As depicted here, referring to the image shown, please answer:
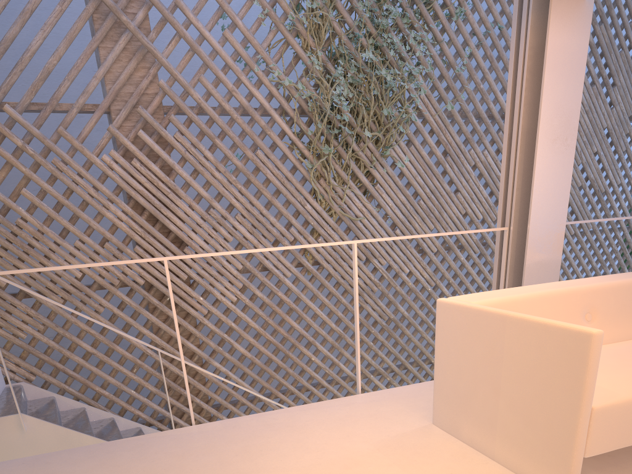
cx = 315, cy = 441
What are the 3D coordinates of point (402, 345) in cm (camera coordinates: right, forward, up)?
(60, 349, 66)

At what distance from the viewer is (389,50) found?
106 inches

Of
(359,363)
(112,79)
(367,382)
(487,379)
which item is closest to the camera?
(487,379)

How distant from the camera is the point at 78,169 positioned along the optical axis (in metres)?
2.32

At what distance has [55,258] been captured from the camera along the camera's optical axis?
94.2 inches

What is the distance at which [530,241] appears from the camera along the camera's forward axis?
1.64 m

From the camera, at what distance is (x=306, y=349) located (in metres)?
3.17

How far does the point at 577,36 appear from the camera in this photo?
1.45 metres

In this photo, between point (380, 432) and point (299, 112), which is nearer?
point (380, 432)

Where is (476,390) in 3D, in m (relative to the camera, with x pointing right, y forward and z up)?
(0.39, 1.23, 0.12)

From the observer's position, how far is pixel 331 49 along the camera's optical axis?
2.68 metres

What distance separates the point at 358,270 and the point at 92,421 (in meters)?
1.79

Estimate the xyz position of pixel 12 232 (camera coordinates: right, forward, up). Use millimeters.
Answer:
(-1396, 2336, 958)

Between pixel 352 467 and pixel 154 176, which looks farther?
pixel 154 176

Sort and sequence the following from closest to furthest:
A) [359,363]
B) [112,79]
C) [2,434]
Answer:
[359,363]
[2,434]
[112,79]

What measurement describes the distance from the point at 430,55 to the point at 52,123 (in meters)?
2.51

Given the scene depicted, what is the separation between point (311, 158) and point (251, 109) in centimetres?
39

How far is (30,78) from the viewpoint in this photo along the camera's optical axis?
3.33 m

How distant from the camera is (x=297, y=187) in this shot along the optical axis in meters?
2.80

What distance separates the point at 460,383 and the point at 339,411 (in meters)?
0.43

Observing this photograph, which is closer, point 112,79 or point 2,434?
point 2,434

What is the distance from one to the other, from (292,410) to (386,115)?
229 cm

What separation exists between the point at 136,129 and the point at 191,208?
0.41m
